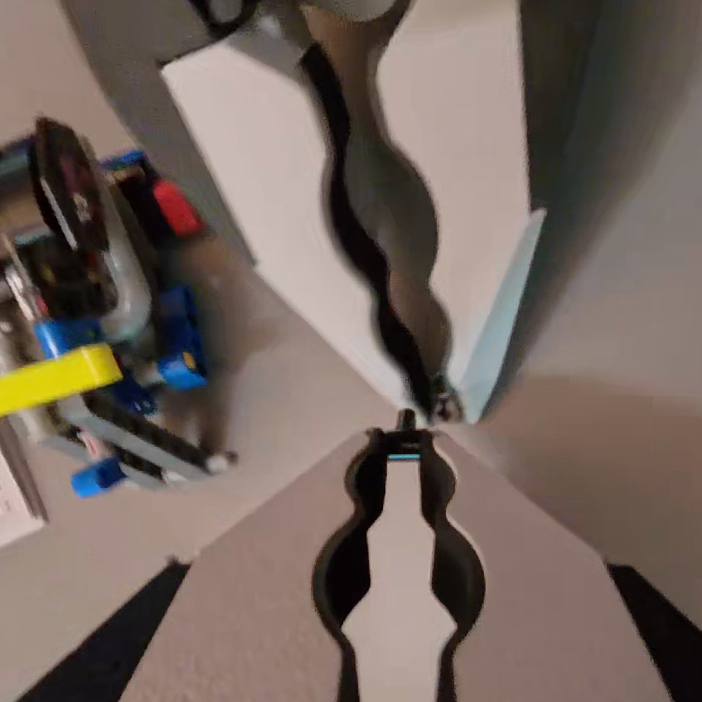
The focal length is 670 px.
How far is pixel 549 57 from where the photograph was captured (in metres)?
0.125

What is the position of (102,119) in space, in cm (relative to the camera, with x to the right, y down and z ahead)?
(-7.8, -6.8, 24.4)

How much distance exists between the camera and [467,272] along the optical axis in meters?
0.149

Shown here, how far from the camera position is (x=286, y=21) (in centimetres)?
14.9

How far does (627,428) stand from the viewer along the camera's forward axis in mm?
173

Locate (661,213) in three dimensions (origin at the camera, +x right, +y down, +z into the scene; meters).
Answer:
(0.079, -0.032, 0.177)

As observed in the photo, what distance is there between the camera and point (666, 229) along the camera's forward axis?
0.176 m

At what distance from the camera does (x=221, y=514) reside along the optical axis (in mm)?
214

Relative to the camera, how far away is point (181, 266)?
228 millimetres

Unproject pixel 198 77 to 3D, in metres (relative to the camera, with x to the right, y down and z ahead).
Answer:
(-0.027, -0.046, 0.140)

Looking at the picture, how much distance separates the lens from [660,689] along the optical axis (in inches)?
2.67

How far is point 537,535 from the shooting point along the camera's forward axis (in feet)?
0.318
